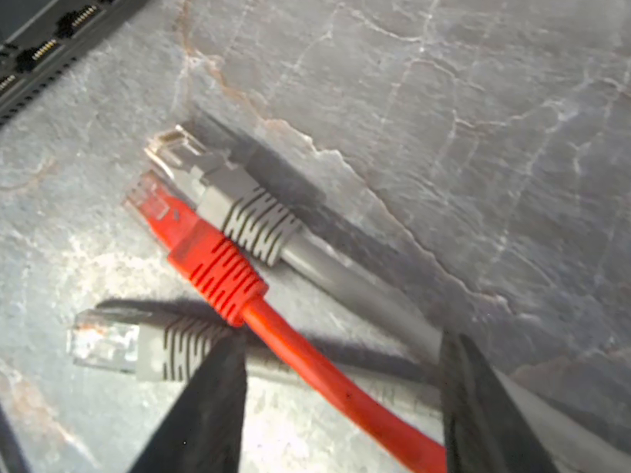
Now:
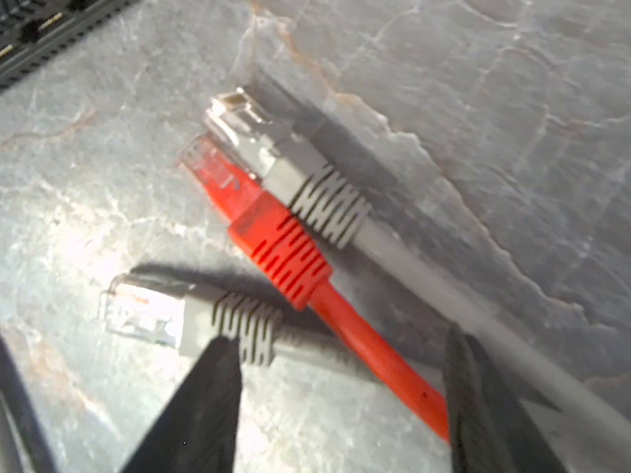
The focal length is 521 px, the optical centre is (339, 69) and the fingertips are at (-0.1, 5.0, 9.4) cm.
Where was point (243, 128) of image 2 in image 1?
[176, 162]
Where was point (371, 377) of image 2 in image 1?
[308, 385]
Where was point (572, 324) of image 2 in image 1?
[497, 316]
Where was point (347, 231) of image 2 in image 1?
[274, 248]
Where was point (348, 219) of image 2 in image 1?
[274, 237]
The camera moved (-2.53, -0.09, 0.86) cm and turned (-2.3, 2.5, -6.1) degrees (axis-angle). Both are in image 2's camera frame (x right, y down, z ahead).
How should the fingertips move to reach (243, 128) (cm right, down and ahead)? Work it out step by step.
Same point in image 1: (176, 162)
Lens distortion: small
With the camera's turn undone = (176, 162) rotated by (2.3, -2.5, 6.1) degrees = (144, 123)
Disparity in x = 144 - 243 = -99 px
Pixels from centre = 144 - 339 = -195 px
Depth = (focal length · move right - pixels from centre · move ahead) / disparity = (521 · (-2.53) - (-195) · 0.86) / (-99) = (-1318.13 - (-167.7)) / (-99) = -1150.43 / (-99) = 11.6 cm
Right of the camera = (x - centre x) · depth / focal length = (243 - 339) · 11.6 / 521 = -2.1 cm
Down from the camera = (y - centre y) · depth / focal length = (128 - 69) · 11.6 / 521 = 1.3 cm
Offset = (right, down, depth) - fingertips = (-2.1, 1.3, 11.6) - (-0.1, 5.0, 9.4) = (-2.0, -3.7, 2.2) cm
Is that point where the fingertips would close? no
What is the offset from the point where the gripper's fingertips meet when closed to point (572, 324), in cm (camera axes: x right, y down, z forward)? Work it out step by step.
Same point in image 1: (497, 316)
Lens distortion: small
With the camera's turn undone = (497, 316) rotated by (2.3, -2.5, 6.1) degrees = (445, 302)
Disparity in x = 445 - 572 = -127 px
Pixels from centre = 445 - 339 = 106 px
Depth = (focal length · move right - pixels from centre · move ahead) / disparity = (521 · (-2.53) - 106 · 0.86) / (-127) = (-1318.13 - 91.16) / (-127) = -1409.29 / (-127) = 11.1 cm
Right of the camera ≈ 5.0 cm
Down from the camera ≈ 5.1 cm
Offset = (right, down, depth) - fingertips = (5.0, 5.1, 11.1) - (-0.1, 5.0, 9.4) = (5.1, 0.1, 1.7) cm
Is that point where the fingertips would close? no
